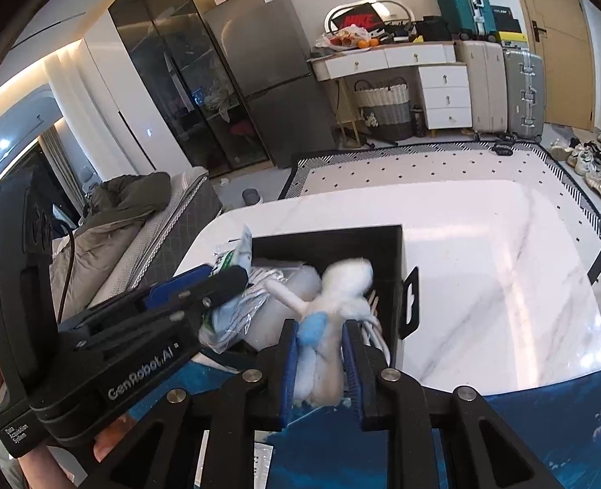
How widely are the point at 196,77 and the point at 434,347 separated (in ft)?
7.190

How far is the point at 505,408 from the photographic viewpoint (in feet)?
0.349

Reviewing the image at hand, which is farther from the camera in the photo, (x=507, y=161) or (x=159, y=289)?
(x=507, y=161)

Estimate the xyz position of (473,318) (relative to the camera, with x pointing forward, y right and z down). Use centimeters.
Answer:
(17.0, 14.6, 6.1)

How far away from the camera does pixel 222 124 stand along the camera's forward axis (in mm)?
1854

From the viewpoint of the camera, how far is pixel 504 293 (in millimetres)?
170

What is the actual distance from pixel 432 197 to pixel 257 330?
265 mm

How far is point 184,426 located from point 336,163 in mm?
1760

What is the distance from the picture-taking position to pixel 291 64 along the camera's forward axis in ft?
4.357

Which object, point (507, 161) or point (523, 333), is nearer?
point (523, 333)

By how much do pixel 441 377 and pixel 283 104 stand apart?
69.79 inches

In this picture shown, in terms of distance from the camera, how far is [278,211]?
39.8 centimetres

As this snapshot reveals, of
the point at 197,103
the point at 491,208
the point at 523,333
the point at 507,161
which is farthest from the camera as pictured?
the point at 197,103

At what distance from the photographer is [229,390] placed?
66 millimetres

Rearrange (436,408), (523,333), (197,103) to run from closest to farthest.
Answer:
(436,408)
(523,333)
(197,103)

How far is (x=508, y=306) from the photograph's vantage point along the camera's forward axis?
160 millimetres

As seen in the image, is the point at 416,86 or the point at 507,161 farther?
the point at 416,86

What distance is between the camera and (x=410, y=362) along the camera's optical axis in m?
0.170

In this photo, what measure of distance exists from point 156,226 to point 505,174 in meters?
1.761

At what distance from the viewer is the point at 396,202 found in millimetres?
309

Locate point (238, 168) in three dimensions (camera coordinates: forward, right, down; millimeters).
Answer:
(2169, -563, -689)

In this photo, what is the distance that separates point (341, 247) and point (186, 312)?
0.142 meters

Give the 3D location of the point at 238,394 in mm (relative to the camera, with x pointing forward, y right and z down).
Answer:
(64, -20, 44)
